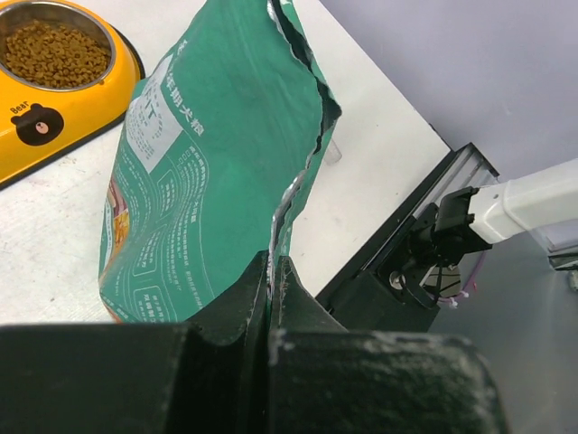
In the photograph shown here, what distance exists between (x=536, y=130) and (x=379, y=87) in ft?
0.98

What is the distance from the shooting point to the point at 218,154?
0.549 feet

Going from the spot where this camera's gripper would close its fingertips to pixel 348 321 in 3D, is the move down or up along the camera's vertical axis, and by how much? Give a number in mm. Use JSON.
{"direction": "down", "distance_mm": 128}

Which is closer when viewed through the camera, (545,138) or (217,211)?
(217,211)

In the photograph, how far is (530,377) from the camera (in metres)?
0.61

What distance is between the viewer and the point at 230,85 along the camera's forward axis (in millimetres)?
156

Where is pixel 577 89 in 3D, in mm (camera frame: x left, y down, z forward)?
(-475, -214, 574)

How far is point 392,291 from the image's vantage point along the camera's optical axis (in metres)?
0.56

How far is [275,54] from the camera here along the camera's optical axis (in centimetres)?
13.4

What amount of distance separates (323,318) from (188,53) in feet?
0.50

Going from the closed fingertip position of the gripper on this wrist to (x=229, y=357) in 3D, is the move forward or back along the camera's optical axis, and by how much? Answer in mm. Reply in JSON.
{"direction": "back", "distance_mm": 104}

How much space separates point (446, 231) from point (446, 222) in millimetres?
13

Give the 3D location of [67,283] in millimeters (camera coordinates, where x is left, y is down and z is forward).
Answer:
(252, 71, 403)

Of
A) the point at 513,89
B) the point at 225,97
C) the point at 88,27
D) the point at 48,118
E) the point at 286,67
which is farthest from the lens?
the point at 513,89

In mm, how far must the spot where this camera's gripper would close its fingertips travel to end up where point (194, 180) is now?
63

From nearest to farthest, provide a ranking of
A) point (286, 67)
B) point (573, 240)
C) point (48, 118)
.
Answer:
point (286, 67)
point (48, 118)
point (573, 240)

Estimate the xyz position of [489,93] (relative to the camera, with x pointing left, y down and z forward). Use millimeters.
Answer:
(-382, -241, 664)

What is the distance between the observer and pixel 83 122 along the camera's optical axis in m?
0.45

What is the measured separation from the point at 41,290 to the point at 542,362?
79.3 cm

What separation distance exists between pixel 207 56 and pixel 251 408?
0.498 feet

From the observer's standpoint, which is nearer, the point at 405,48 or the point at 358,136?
the point at 358,136

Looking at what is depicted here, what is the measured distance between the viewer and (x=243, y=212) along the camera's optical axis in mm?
153

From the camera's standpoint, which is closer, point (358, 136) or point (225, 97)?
point (225, 97)

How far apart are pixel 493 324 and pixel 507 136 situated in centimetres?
36.1

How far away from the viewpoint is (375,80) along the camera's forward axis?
0.71 m

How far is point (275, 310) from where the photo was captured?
8.7 cm

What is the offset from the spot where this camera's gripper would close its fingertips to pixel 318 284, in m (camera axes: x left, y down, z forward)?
(-0.051, 0.075, 0.370)
